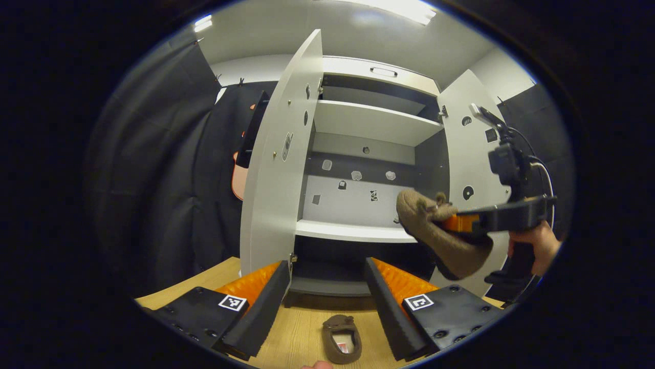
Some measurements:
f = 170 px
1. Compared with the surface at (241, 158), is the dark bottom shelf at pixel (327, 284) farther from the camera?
yep
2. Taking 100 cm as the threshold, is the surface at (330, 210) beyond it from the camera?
nope
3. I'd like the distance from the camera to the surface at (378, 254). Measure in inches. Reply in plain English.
Seen from the camera, the surface at (378, 254) lies at a depth of 28.3 in.
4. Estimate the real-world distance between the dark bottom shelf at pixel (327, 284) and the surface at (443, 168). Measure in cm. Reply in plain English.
The dark bottom shelf at pixel (327, 284) and the surface at (443, 168) are 65.0 cm apart.
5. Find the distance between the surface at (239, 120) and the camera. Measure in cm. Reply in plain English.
The estimated depth of the surface at (239, 120) from the camera is 102.1 cm.
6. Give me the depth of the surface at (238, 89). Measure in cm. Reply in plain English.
The distance from the camera to the surface at (238, 89) is 104.0 cm.
